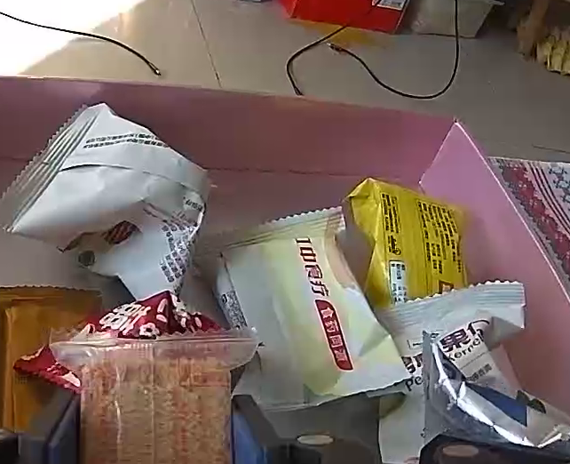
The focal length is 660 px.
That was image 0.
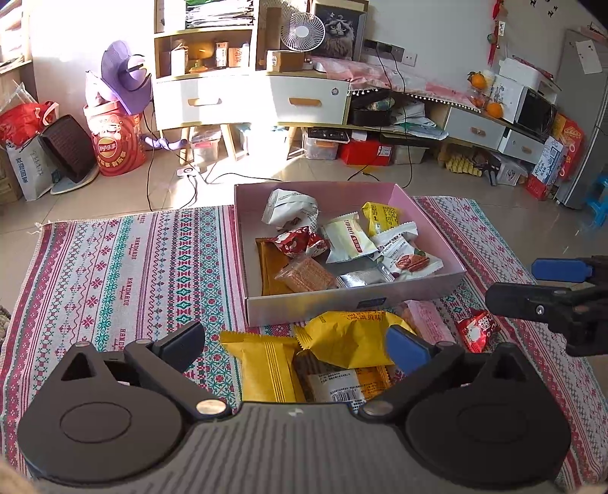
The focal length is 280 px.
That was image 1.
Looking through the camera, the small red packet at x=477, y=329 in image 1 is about 25 cm away.
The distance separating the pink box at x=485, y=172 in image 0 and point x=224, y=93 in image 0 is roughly 13 cm.
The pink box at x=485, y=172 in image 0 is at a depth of 31 cm.
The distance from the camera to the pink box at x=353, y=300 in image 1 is 27 cm.
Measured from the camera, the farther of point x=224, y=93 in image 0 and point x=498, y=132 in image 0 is point x=498, y=132 in image 0.
